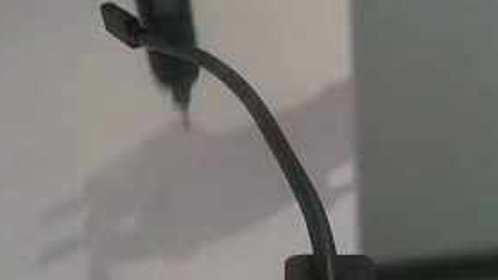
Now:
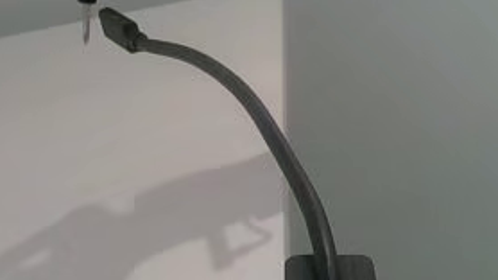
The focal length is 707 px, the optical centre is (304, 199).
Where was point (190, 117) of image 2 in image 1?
[238, 36]
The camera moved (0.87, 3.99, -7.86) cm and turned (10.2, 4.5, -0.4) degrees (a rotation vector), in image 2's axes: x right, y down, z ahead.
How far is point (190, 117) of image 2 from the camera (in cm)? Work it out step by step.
Match in image 1: (238, 36)
Lens distortion: small
Without the rotation = (238, 36) rotated by (-10.2, -4.5, 0.4) degrees = (184, 163)
Parallax in y = 163 - 117 = 46 px
Pixels from centre = 163 - 199 = -36 px
Depth = (focal length · move down - pixels from centre · move ahead) / parallax = (707 · 3.99 - (-36) · (-7.86)) / 46 = (2820.93 - 282.96) / 46 = 2537.97 / 46 = 55.2 cm
